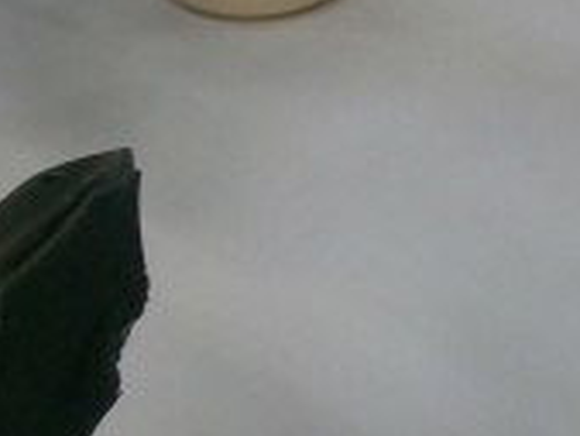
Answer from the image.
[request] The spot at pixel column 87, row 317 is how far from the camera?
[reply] Close to 0.082 m.
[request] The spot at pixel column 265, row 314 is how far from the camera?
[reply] Close to 0.224 m.
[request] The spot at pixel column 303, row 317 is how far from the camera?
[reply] Close to 0.221 m.
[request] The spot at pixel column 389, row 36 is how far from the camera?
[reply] Close to 0.325 m.
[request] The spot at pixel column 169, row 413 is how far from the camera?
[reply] Close to 0.204 m.
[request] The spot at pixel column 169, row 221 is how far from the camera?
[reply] Close to 0.254 m.
